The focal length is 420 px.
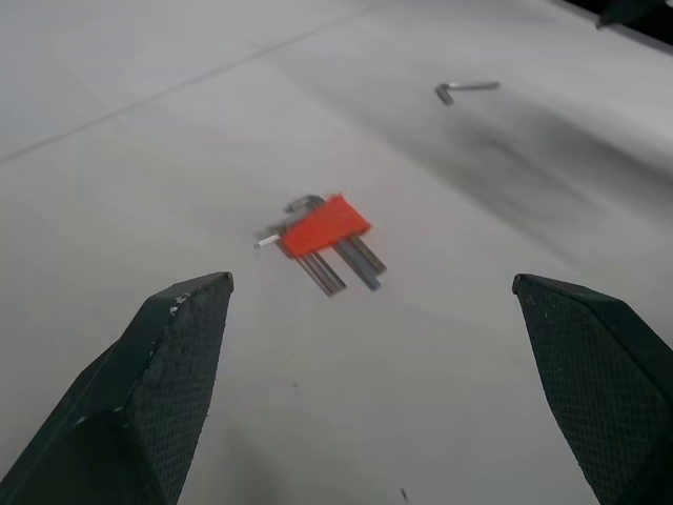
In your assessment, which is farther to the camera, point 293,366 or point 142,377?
point 293,366

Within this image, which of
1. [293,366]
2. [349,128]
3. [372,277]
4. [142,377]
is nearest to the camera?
[142,377]

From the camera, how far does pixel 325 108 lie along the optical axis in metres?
0.31

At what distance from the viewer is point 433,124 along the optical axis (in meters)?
0.32

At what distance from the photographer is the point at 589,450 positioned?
7.3cm

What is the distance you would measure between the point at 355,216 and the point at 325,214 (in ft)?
0.06

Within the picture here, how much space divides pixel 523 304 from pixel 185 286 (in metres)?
0.08

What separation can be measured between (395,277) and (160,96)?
0.21 metres

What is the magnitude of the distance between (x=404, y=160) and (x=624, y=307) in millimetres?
229

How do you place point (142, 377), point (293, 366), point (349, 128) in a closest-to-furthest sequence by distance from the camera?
point (142, 377)
point (293, 366)
point (349, 128)

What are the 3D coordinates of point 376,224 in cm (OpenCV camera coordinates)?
(2.4, -1.8, 24.9)

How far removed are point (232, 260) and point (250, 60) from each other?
0.20m

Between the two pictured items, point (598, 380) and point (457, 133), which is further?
point (457, 133)

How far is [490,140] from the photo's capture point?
0.32m

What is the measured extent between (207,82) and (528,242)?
0.25m

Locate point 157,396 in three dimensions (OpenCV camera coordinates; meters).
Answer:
(-0.027, 0.022, 0.063)

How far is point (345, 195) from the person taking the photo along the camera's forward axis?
26.0 centimetres

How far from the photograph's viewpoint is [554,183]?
11.87 inches

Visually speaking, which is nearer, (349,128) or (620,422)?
(620,422)

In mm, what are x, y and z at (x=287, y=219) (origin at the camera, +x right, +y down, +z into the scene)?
(-28, -20, 240)

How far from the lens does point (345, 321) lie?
0.20m

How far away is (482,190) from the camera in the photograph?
28.2cm

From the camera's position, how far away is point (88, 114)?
10.53 inches
